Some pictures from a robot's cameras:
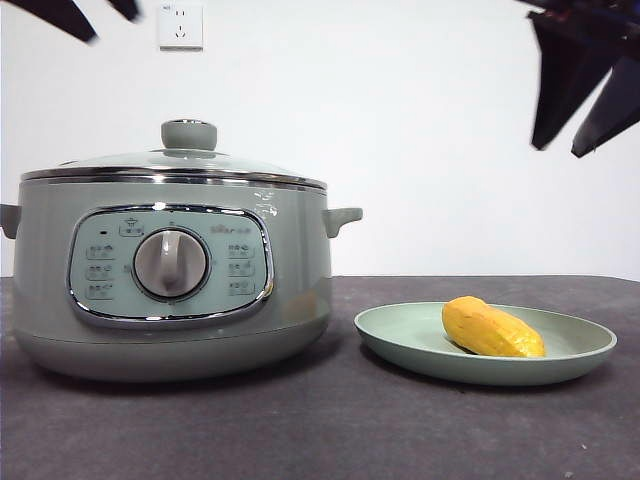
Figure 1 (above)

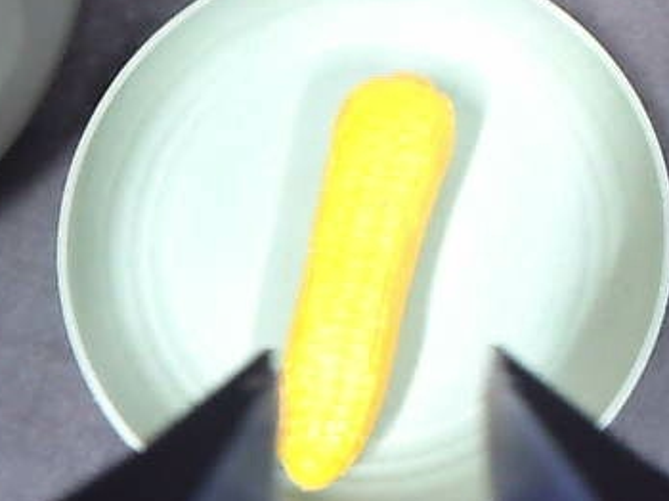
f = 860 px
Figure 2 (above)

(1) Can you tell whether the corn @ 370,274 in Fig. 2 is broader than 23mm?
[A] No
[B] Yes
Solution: B
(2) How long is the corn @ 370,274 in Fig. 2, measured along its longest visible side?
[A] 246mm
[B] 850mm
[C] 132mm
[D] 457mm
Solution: C
